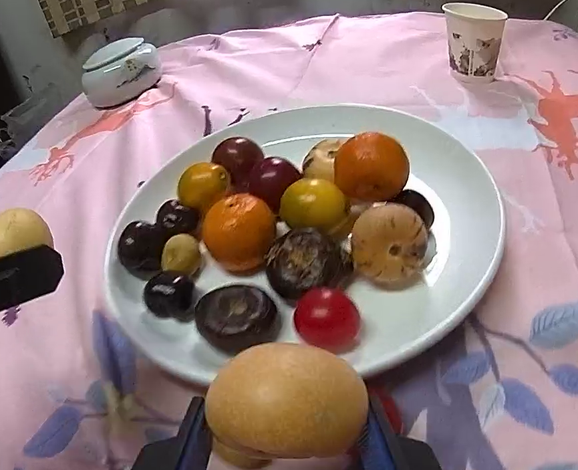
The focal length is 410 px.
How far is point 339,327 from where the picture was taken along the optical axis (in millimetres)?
186

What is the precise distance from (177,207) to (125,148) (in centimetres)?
21.1

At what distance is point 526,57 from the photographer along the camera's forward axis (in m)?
0.436

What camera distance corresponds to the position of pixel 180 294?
22.5cm

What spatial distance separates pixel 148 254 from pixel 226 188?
0.072 meters

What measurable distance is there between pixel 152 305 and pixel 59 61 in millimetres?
1539

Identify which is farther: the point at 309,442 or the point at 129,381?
the point at 129,381

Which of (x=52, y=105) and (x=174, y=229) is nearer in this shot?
(x=174, y=229)

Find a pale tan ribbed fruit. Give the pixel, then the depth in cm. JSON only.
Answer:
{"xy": [389, 243], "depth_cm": 20.4}

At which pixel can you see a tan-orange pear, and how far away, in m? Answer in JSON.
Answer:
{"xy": [287, 398], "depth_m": 0.089}

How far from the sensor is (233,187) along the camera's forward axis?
30.4cm

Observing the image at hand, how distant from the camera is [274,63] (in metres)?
0.542

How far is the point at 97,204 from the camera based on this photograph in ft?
1.215

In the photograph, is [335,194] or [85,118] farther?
[85,118]

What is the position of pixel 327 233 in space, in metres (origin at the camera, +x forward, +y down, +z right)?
(0.245, -0.001, 0.023)

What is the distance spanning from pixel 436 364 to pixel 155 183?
24.1cm

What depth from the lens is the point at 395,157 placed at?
0.227m

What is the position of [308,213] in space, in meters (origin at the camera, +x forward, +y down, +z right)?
(0.240, -0.013, 0.011)

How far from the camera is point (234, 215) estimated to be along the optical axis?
0.239 metres
